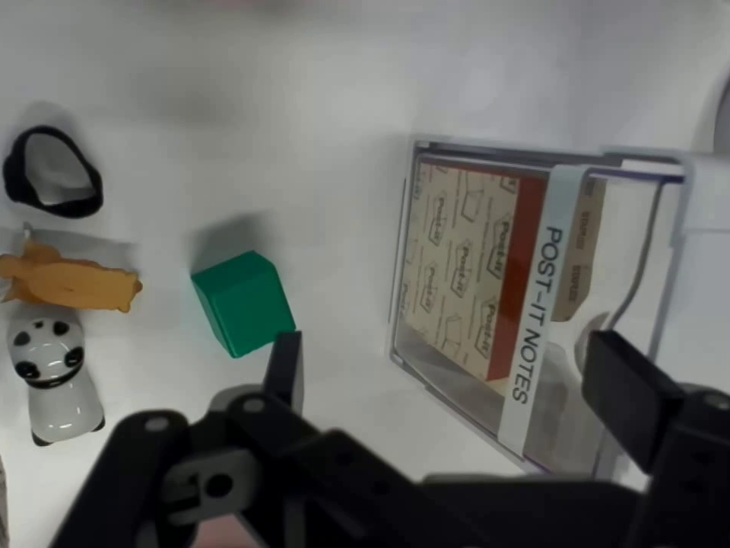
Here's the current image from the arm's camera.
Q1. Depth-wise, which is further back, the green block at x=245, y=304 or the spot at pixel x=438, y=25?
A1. spot at pixel x=438, y=25

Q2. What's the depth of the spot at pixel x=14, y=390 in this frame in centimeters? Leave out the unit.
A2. 21.1

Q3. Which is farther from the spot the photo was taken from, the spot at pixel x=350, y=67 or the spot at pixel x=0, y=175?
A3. spot at pixel x=350, y=67

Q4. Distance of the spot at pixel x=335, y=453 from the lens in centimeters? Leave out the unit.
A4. 9.3

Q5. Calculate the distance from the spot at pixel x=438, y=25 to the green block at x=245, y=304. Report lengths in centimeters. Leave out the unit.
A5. 15.5

